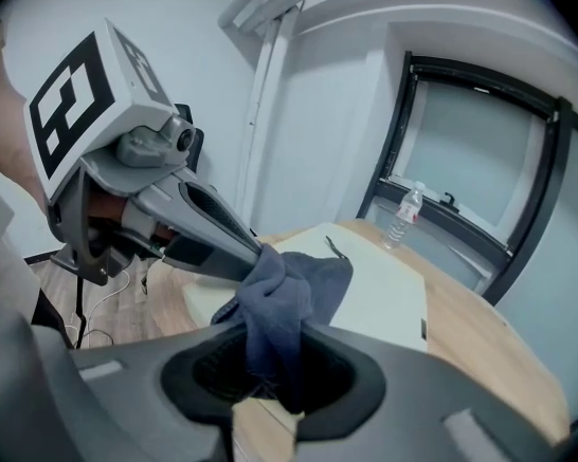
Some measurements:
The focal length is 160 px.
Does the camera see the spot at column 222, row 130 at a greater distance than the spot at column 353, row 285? Yes
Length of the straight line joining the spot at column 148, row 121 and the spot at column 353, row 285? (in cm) Approx. 24.9 cm
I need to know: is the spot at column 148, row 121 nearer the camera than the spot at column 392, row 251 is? Yes
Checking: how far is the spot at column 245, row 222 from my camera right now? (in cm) Approx. 134.3 cm
